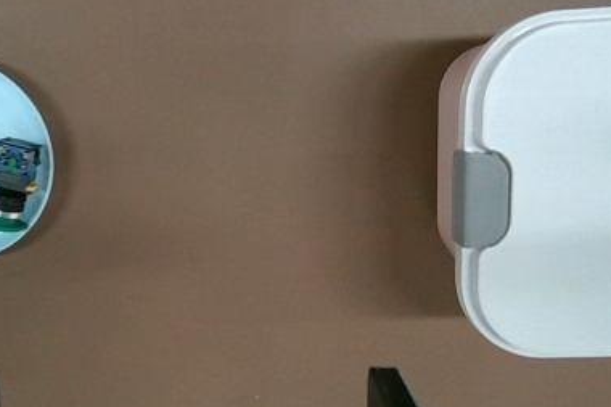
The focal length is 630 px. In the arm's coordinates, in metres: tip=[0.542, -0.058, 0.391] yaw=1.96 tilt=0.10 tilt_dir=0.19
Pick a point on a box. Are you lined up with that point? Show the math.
Box: at (608, 189)
Where the gripper would land: (224, 133)
Offset right in the image ≈ 0.254 m
Offset up in the image ≈ -0.014 m
Image right, in the arm's axes = (cos(yaw), sin(yaw)) = (cos(1.96), sin(1.96)) = (-0.379, 0.925)
Image up, in the arm's axes = (-sin(yaw), cos(yaw)) = (-0.925, -0.379)
Move = offset right × image right + offset up × image up = 0.254 × (-0.379, 0.925) + (-0.014) × (-0.925, -0.379) = (-0.083, 0.240) m
Target = tip + move = (0.542, -0.058) + (-0.083, 0.240) = (0.459, 0.182) m
Length of the move = √((-0.083)² + 0.240²) = 0.254 m
Lined up (within 0.02 m)? 0.254 ≥ 0.02, so no
